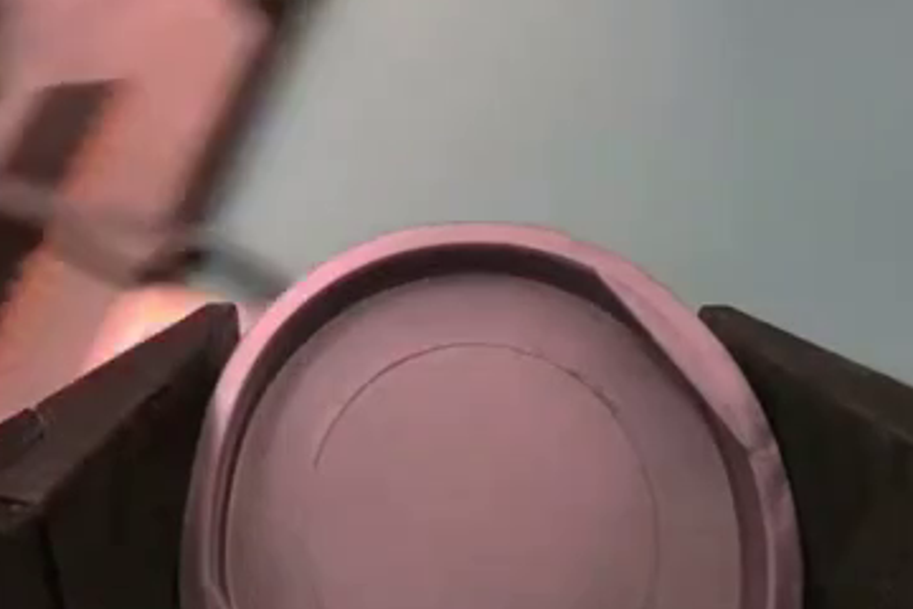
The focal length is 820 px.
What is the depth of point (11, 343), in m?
2.034
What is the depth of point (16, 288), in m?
2.140
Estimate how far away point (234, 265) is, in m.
0.564
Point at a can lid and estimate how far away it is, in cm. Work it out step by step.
Position in the image: (493, 465)
Edge pixels: (204, 436), (769, 436)
Span in the image = 769 - 204 = 565 px
Physical span ≈ 6.1 cm
Distance = focal length · physical span / span in the image = 820 · 6.1 / 565 = 8.9 cm
